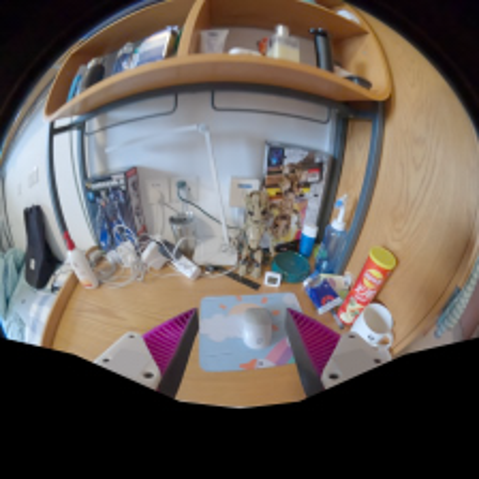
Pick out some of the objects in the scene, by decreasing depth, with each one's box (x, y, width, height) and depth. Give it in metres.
white desk lamp: [105, 124, 132, 141]; 0.613 m
green round container: [272, 252, 38, 30]; 0.569 m
white power strip: [173, 257, 28, 23]; 0.528 m
small white digital clock: [263, 272, 19, 15]; 0.516 m
blue spray bottle: [314, 195, 32, 79]; 0.489 m
blue snack package: [306, 280, 36, 34]; 0.456 m
white computer mouse: [242, 308, 30, 41]; 0.377 m
blue mouse pad: [199, 293, 103, 79]; 0.353 m
white mug: [351, 304, 42, 45]; 0.310 m
red chip canister: [338, 246, 58, 79]; 0.286 m

